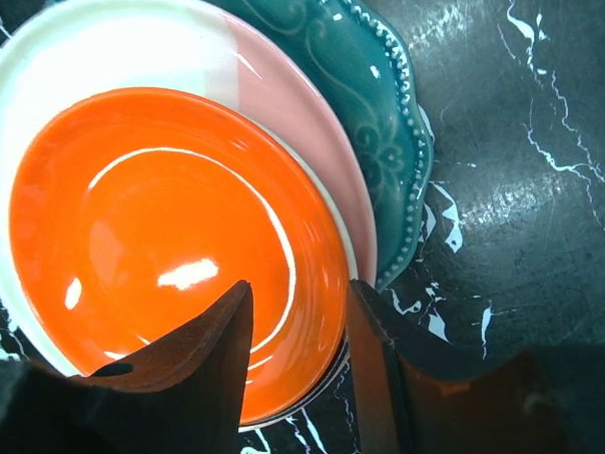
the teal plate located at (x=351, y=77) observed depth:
0.18 meters.
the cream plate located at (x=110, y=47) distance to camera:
0.18 meters.
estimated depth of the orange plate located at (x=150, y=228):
0.19 meters.
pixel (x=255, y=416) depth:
0.19 meters.
